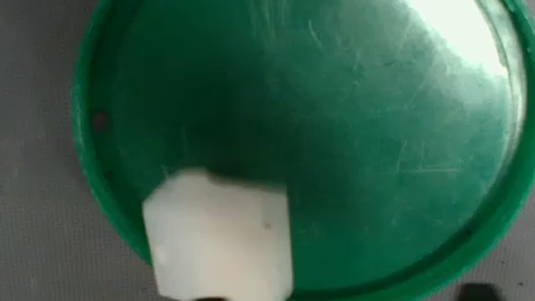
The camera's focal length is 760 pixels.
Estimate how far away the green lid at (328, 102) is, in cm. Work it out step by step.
True span ≈ 8.8 cm
Edges: (99, 2), (529, 190)
Span in pixels = √((529 − 99)² + (190 − 2)²) = 469 px
Depth = focal length × true span / span in pixels = 760 × 8.8 / 469 = 14.3 cm
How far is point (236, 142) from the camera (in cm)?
14.7
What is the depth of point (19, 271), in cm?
16.2
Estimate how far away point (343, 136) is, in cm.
14.7
